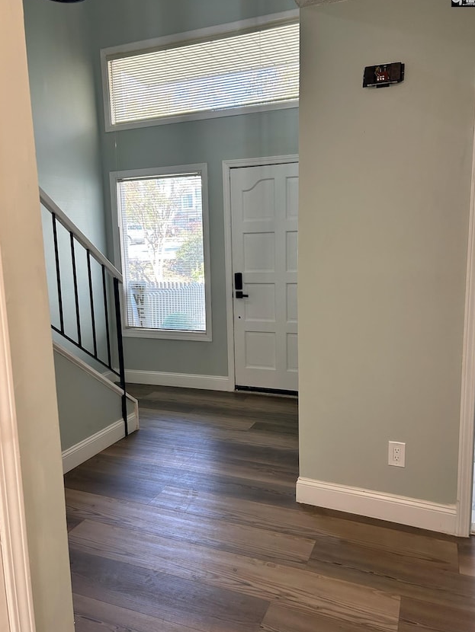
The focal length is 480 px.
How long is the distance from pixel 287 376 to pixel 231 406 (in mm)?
604

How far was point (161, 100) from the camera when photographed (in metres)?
4.54

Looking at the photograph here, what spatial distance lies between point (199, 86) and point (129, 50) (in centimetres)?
83

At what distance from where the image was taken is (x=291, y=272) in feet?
14.1

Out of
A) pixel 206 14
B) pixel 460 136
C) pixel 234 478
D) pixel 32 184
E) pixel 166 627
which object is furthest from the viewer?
pixel 206 14

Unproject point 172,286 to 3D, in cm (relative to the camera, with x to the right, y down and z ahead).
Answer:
(-65, -29, 479)

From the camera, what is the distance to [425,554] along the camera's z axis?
2.18 m

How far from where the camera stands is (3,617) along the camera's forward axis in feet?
3.29

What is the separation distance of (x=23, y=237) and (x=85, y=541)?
6.16ft

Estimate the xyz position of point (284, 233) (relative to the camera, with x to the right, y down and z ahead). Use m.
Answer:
(0.42, -0.74, 4.26)

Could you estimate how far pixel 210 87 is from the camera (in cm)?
433

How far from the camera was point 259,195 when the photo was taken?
14.1 feet

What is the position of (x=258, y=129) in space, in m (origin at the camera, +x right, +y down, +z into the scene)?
(0.18, -1.64, 4.19)

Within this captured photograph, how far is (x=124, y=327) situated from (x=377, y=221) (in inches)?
134

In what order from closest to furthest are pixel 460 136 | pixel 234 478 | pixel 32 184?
pixel 32 184, pixel 460 136, pixel 234 478

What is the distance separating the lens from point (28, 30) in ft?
13.1

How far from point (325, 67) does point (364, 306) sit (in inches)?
46.1

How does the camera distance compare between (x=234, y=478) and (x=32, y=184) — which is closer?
(x=32, y=184)

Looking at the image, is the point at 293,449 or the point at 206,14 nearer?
the point at 293,449

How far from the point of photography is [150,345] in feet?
16.3

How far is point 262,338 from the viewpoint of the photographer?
4492mm

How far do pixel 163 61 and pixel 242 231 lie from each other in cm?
179

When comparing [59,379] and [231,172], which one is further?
[231,172]
